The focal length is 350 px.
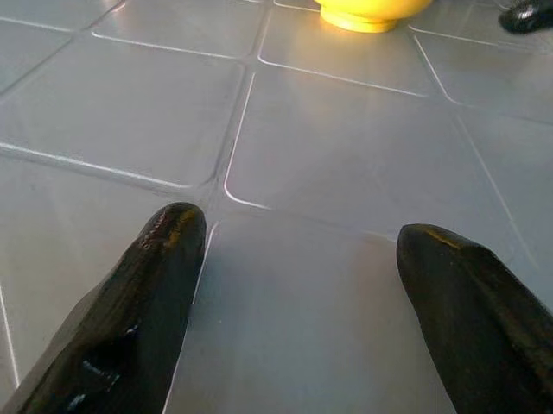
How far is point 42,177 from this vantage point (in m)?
0.122

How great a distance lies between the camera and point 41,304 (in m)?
0.089

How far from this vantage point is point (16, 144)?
13.4 cm

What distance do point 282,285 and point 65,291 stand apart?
0.190ft

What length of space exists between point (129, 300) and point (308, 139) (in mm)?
106

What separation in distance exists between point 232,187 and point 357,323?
0.062 metres

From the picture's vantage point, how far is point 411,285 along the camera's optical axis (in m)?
0.093

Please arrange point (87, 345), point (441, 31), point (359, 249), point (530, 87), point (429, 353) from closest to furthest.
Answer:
point (87, 345) < point (429, 353) < point (359, 249) < point (530, 87) < point (441, 31)

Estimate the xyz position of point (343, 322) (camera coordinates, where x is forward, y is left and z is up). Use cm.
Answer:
(9.3, -1.8, -3.1)

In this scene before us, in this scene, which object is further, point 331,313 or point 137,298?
point 331,313

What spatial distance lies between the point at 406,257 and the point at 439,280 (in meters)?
0.018

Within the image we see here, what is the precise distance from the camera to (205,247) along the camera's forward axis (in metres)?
0.106

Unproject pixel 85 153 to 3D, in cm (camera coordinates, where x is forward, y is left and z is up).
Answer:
(13.2, 7.3, 2.0)

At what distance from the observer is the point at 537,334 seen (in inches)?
2.23

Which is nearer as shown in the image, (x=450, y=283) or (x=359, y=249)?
(x=450, y=283)

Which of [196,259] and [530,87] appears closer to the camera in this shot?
[196,259]

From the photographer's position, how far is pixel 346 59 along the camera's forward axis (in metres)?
0.210

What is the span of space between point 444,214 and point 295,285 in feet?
0.207

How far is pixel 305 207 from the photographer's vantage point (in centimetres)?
12.1

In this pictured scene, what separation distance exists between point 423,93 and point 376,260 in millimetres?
122

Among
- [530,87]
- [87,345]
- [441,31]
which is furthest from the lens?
[441,31]

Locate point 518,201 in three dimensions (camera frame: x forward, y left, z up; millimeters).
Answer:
(133, -93, 2)

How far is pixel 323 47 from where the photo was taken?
22.0 centimetres
